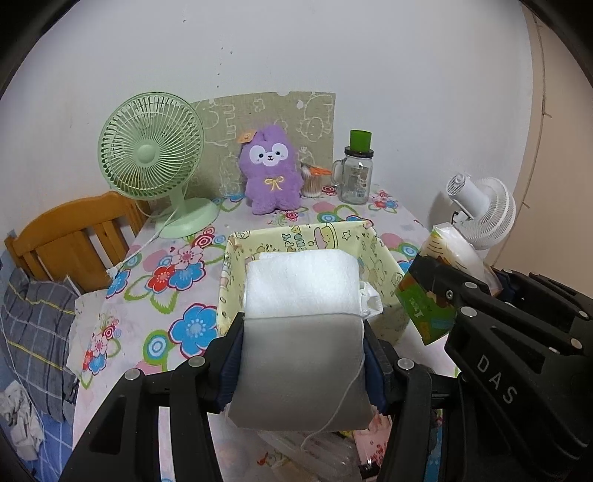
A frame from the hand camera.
- the green fan at pixel (152,167) → the purple plush at pixel (272,171) length (centimetres): 26.4
- the soft white pack at pixel (302,292) → the cotton swab tub at pixel (311,182) length (centimetres): 51.0
- the purple plush at pixel (272,171) width, estimated (centimetres): 12.9
- the soft white pack at pixel (302,292) or the purple plush at pixel (272,171) farther away: purple plush
- the cotton swab tub at pixel (311,182) distance from lens (centimetres): 56.3
